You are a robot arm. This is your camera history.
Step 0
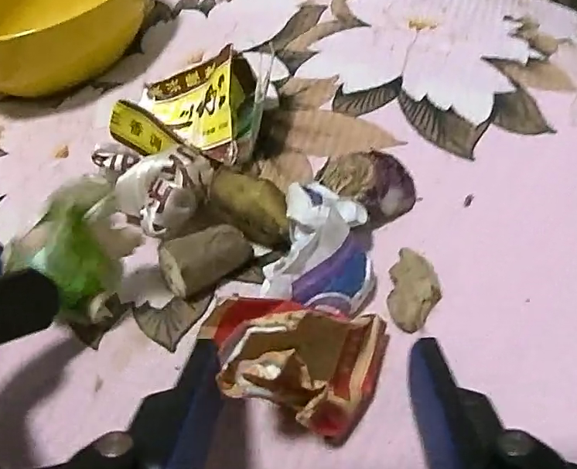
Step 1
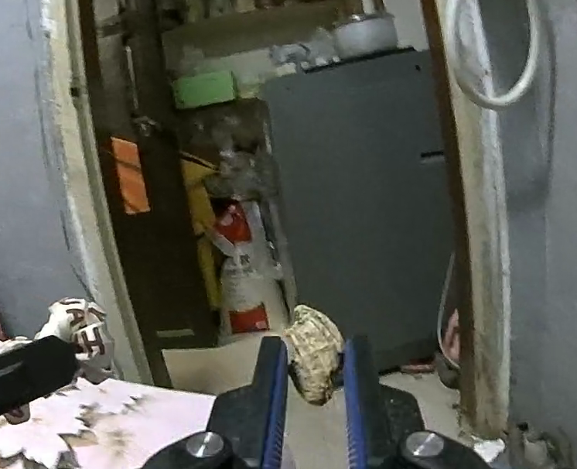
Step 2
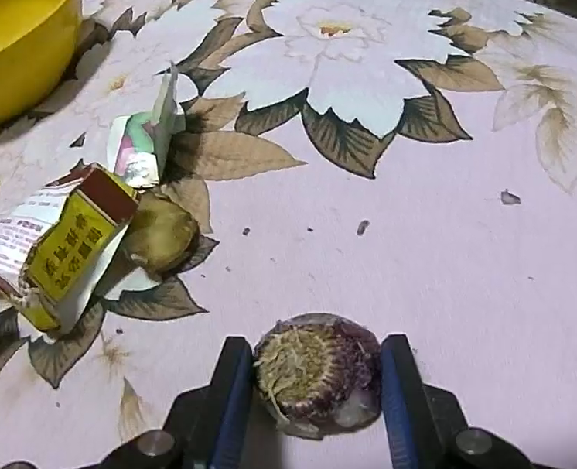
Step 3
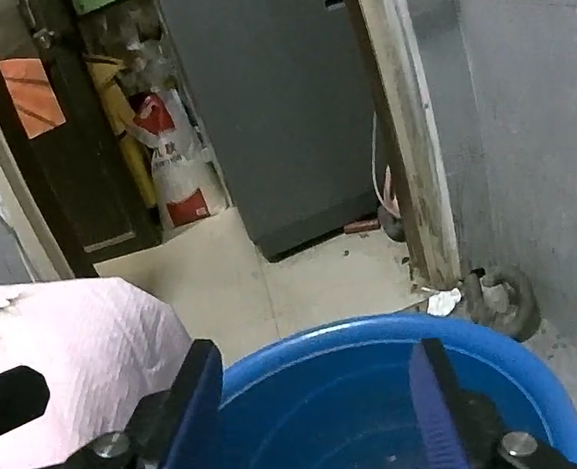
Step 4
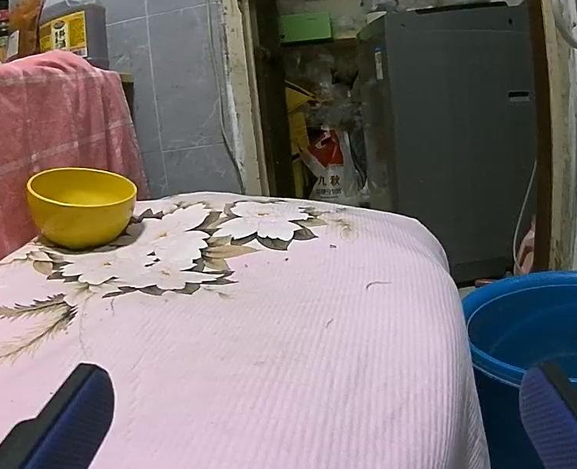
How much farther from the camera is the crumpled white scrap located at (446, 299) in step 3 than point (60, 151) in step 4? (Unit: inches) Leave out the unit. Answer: 11.0
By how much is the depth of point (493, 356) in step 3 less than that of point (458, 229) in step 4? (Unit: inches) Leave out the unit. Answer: 43.3
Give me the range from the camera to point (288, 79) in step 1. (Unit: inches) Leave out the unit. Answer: 43.5
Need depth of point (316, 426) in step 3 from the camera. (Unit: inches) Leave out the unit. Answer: 14.7
